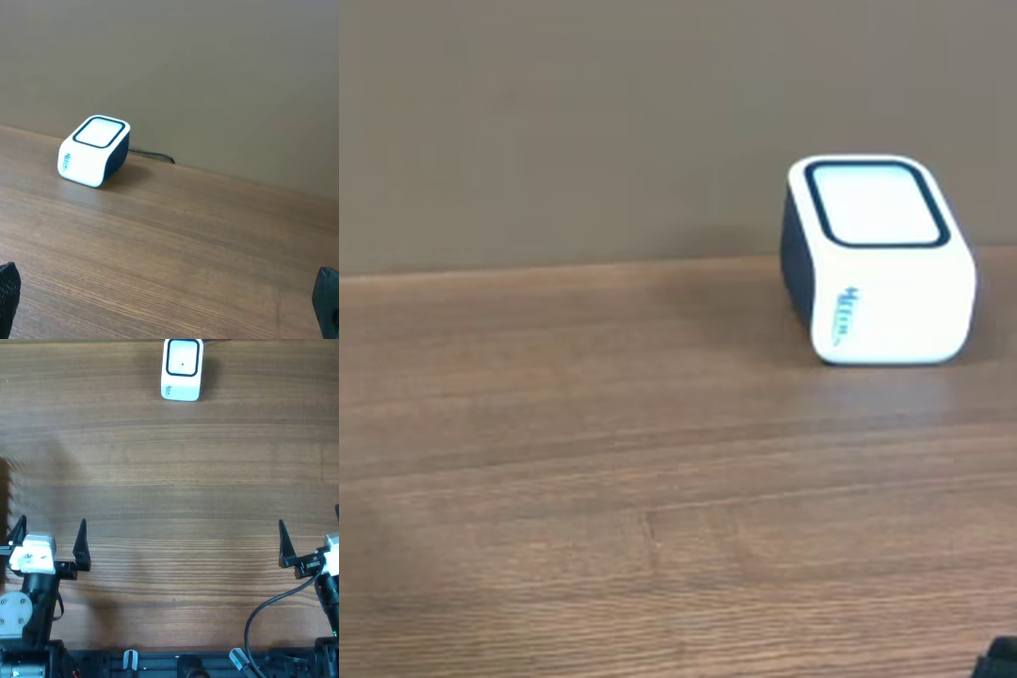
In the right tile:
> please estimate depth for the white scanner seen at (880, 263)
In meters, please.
0.497
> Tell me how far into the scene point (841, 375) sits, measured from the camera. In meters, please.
0.503
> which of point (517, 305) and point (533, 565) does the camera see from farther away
point (517, 305)
